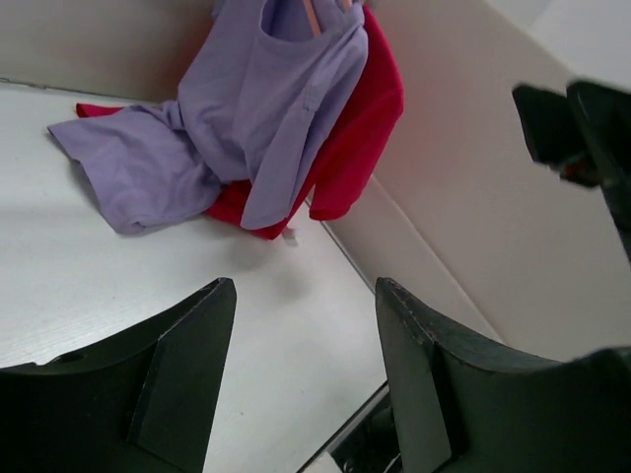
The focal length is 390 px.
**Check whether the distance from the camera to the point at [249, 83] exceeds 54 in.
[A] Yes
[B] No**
B

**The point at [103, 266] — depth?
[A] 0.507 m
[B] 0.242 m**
A

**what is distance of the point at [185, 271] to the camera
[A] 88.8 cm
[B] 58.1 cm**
B

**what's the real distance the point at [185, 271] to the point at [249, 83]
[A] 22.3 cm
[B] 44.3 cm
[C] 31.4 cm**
C

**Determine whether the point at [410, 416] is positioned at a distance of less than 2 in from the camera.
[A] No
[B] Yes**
A

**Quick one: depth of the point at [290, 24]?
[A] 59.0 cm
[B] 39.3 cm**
A

